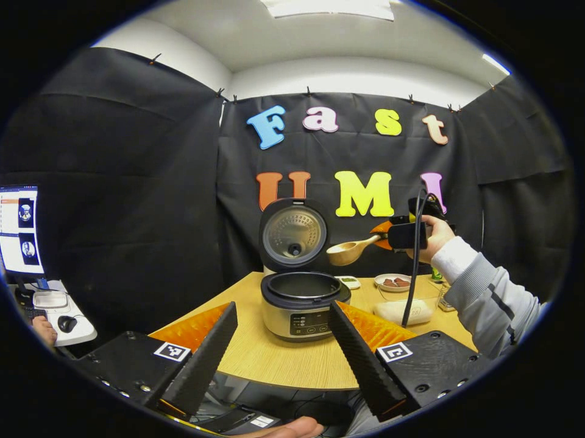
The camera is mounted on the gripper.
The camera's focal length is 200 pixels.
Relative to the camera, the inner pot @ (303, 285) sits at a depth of 0.53 m.
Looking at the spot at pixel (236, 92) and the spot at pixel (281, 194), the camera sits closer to the spot at pixel (281, 194).
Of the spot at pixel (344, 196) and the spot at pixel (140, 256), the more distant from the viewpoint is the spot at pixel (344, 196).
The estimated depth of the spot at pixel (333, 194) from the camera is 1.05 m.
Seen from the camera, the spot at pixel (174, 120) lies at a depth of 0.77 m.
